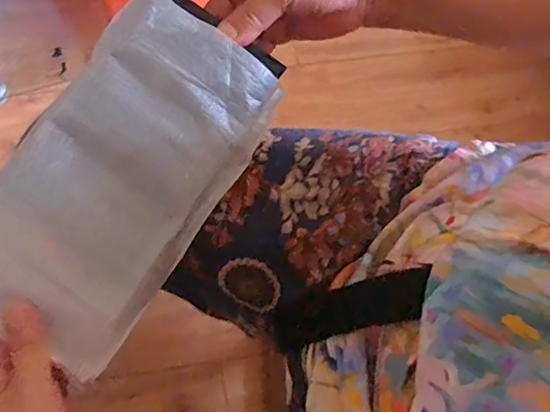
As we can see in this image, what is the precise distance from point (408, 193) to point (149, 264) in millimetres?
203

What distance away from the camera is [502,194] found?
0.29 meters

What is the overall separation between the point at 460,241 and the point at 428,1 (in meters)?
0.17

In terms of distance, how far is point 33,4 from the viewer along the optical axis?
34.18 inches

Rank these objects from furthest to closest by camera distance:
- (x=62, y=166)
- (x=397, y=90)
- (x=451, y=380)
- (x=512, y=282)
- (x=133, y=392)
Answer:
1. (x=397, y=90)
2. (x=133, y=392)
3. (x=62, y=166)
4. (x=451, y=380)
5. (x=512, y=282)

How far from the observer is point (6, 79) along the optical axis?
81.0 centimetres

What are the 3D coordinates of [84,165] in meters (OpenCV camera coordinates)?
(-0.123, -0.026, 0.316)

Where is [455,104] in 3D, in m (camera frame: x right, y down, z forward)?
(0.332, -0.194, 1.011)

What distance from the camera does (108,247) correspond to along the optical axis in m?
0.33

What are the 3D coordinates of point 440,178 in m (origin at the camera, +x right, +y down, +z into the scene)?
(0.123, -0.023, 0.415)

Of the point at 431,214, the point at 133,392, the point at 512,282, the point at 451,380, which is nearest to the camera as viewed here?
the point at 512,282

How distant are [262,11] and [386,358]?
22.6 cm

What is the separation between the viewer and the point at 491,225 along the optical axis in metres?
0.28

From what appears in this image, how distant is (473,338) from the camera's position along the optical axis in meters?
0.27

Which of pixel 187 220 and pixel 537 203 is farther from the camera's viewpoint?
pixel 187 220

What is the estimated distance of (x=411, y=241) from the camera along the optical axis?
1.211ft

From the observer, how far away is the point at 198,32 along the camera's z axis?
0.32 meters

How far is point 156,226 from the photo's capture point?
1.094 ft

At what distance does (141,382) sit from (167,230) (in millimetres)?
506

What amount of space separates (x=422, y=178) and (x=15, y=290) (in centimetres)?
30.7

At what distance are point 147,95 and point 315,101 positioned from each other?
26.31 inches

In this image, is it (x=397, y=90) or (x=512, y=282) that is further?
(x=397, y=90)

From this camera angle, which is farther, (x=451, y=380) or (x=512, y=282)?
(x=451, y=380)
